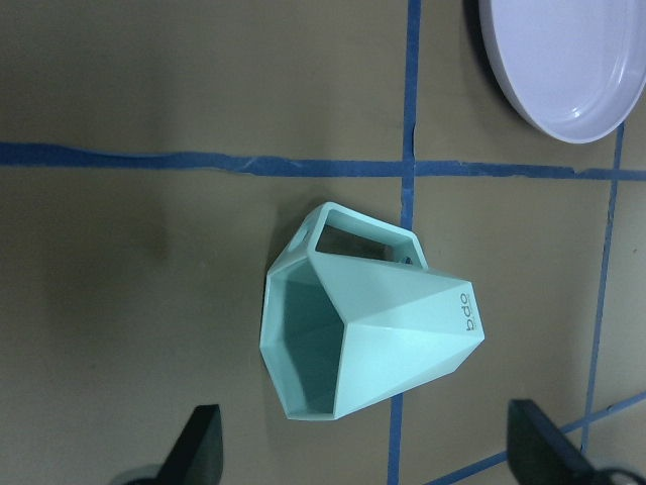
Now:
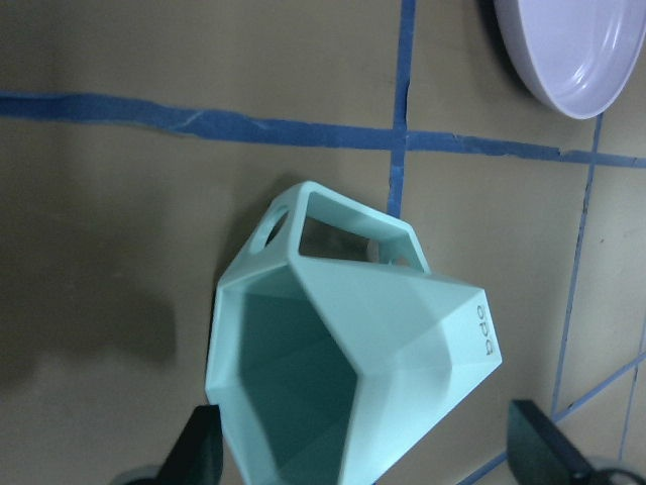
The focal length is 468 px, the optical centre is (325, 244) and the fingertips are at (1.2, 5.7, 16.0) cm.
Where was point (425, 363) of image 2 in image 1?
[401, 326]
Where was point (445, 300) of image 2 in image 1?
[427, 286]
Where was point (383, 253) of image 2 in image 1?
[395, 254]
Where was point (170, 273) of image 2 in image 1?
[235, 265]
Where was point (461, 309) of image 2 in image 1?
[443, 294]
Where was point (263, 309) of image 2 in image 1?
[298, 293]
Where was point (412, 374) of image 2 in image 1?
[390, 331]
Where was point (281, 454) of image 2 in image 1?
[310, 393]
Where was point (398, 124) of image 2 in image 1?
[407, 157]
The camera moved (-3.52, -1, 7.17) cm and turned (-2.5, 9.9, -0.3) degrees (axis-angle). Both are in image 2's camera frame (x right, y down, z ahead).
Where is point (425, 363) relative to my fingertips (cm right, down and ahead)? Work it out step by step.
Same point in image 1: (401, 326)
Lens distortion: small
Corrected for the turn = (401, 326) rotated by (2.5, -9.9, 0.3) degrees = (319, 304)
Shift in x = 319 - 425 = -106 px
Pixels from centre = 319 - 325 = -6 px
Depth = (focal length * move right - pixels from centre * move ahead) / shift = (468 * (-3.52) - (-6) * 7.17) / (-106) = (-1647.36 - (-43.02)) / (-106) = -1604.34 / (-106) = 15.1 cm
Right of the camera = (x - centre x) * depth / focal length = (425 - 325) * 15.1 / 468 = 3.2 cm
Down from the camera = (y - centre y) * depth / focal length = (363 - 244) * 15.1 / 468 = 3.8 cm
From the fingertips = (right, down, depth) - fingertips = (3.2, 3.8, 15.1) - (1.2, 5.7, 16.0) = (2.0, -1.9, -0.9) cm
Between the fingers? no
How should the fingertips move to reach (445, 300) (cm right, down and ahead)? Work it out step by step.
Same point in image 1: (427, 286)
Lens distortion: small
Corrected for the turn = (427, 286) rotated by (2.5, -9.9, 0.3) degrees = (344, 265)
Shift in x = 344 - 445 = -101 px
Pixels from centre = 344 - 325 = 19 px
Depth = (focal length * move right - pixels from centre * move ahead) / shift = (468 * (-3.52) - 19 * 7.17) / (-101) = (-1647.36 - 136.23) / (-101) = -1783.59 / (-101) = 17.7 cm
Right of the camera = (x - centre x) * depth / focal length = (445 - 325) * 17.7 / 468 = 4.5 cm
Down from the camera = (y - centre y) * depth / focal length = (300 - 244) * 17.7 / 468 = 2.1 cm
From the fingertips = (right, down, depth) - fingertips = (4.5, 2.1, 17.7) - (1.2, 5.7, 16.0) = (3.3, -3.6, 1.7) cm
Between the fingers? no
